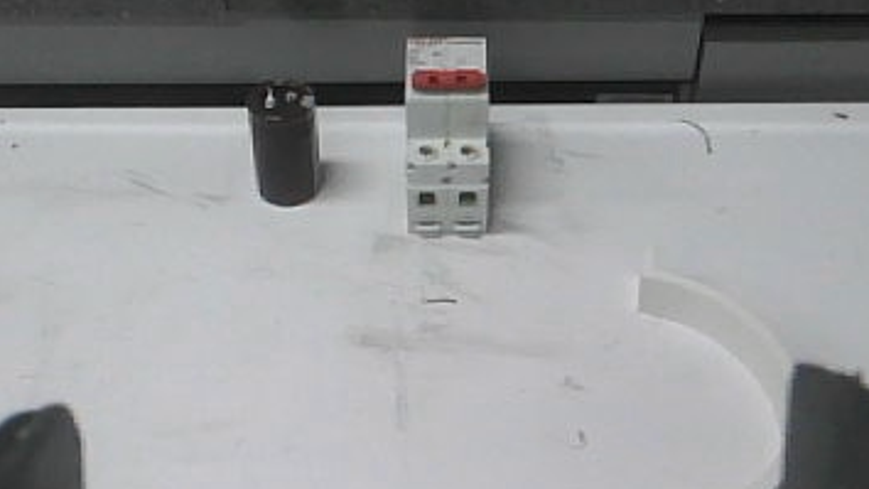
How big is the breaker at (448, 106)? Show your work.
Real size ≈ 8.4 cm
Endpoints: (448, 38), (448, 232)
Size in the image = 232 - 38 = 194 px
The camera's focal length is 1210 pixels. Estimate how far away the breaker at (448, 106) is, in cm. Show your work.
Distance = focal length * real size / size in the image = 1210 * 8.4 / 194 = 52.4 cm
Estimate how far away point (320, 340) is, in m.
0.488
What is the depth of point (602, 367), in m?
0.474
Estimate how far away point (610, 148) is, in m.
0.577
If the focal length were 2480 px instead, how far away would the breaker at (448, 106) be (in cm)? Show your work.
Distance = focal length * real size / size in the image = 2480 * 8.4 / 194 = 107.4 cm
